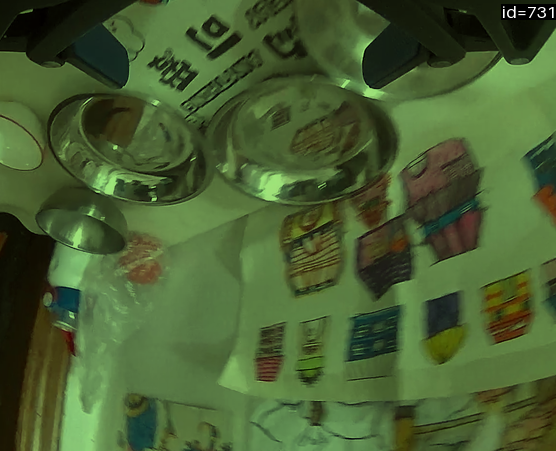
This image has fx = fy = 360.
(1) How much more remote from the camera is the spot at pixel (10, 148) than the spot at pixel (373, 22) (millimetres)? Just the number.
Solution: 90
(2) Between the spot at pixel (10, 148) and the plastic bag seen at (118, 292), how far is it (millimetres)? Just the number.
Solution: 232
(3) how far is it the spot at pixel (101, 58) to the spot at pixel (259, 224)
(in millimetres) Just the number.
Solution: 336
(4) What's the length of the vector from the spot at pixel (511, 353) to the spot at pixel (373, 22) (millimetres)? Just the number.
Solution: 253
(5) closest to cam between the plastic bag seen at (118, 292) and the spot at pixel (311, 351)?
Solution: spot at pixel (311, 351)
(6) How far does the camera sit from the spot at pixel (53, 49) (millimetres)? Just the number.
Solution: 72
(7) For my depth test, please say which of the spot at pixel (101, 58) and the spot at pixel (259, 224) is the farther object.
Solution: spot at pixel (259, 224)
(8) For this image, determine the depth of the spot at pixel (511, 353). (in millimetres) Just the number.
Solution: 209
